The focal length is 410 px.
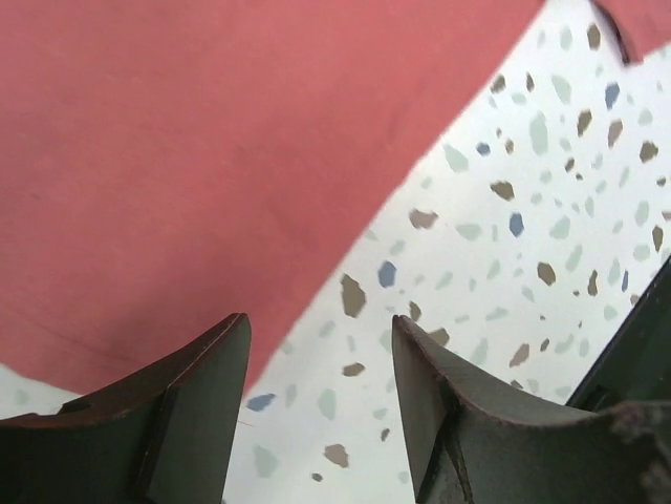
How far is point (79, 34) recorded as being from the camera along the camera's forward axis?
0.607 ft

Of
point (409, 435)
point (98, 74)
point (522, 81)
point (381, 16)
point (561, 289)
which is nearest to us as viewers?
point (409, 435)

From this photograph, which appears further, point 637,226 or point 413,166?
point 637,226

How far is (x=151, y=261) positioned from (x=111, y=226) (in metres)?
0.03

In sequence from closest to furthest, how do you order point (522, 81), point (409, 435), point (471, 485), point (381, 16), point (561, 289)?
point (471, 485)
point (409, 435)
point (381, 16)
point (522, 81)
point (561, 289)

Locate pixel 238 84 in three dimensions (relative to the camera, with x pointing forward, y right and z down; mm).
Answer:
(210, -54, -88)

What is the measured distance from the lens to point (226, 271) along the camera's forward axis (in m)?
0.22

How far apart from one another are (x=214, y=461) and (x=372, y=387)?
16.2 cm

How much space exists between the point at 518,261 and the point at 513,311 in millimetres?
35

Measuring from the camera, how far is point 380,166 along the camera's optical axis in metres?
0.24

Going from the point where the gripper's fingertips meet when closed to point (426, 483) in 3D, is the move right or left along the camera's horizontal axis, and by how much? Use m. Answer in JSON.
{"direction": "right", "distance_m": 0.027}

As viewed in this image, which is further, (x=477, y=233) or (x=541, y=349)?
(x=541, y=349)

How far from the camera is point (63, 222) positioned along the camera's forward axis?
0.627 feet

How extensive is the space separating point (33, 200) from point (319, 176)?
0.452 feet

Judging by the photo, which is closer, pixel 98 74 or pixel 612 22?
pixel 98 74

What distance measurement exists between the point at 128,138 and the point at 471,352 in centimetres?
24.1

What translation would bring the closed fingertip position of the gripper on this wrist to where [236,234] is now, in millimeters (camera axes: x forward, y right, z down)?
(70, -48, -35)

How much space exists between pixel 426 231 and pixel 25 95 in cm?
21.5

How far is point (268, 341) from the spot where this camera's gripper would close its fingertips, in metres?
0.09

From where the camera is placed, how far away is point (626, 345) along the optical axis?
0.32 metres

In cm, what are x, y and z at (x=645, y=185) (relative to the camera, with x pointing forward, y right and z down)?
(31.2, 23.4, -5.4)

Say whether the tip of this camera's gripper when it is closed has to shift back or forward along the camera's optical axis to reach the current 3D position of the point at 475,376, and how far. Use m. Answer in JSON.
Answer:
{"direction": "back", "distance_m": 0.059}

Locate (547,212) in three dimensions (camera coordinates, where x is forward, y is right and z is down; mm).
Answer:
(285, 144, -30)

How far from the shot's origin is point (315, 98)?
22.3 cm

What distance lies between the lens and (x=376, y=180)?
24.0 cm

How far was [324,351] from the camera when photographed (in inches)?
9.55

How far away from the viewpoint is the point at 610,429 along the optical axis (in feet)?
0.12
